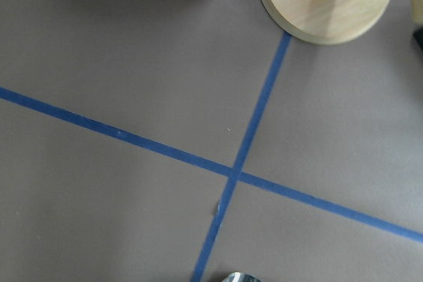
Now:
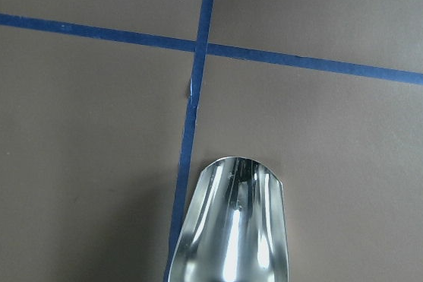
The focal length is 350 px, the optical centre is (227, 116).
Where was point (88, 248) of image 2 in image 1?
out of view
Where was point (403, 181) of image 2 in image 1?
out of view
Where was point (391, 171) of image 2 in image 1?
out of view
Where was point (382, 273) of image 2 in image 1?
out of view
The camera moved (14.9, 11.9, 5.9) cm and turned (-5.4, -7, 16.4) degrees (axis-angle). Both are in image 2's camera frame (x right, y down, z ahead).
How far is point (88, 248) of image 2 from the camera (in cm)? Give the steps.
In image 1: out of view, so can't triangulate
Depth: about 32.2 cm
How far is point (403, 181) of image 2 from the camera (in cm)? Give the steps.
In image 1: out of view, so can't triangulate
Depth: about 32.8 cm
